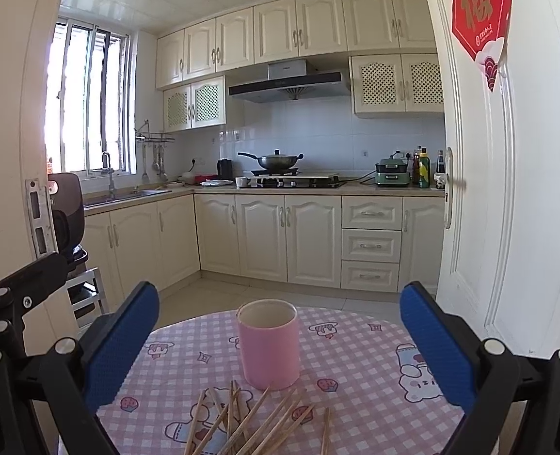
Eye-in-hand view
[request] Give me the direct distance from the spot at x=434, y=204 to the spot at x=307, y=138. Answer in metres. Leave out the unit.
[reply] 1.2
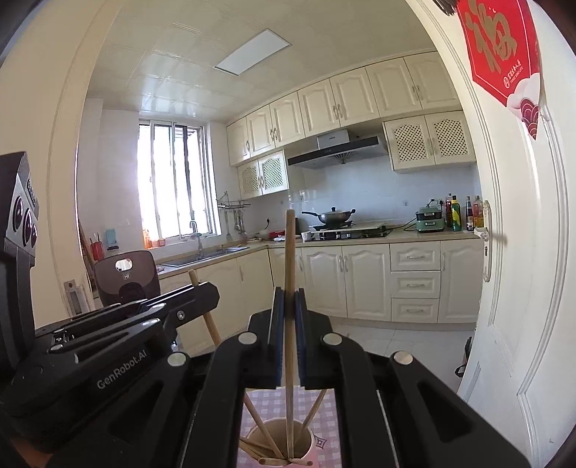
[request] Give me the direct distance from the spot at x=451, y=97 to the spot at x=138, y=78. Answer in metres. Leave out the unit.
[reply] 2.5
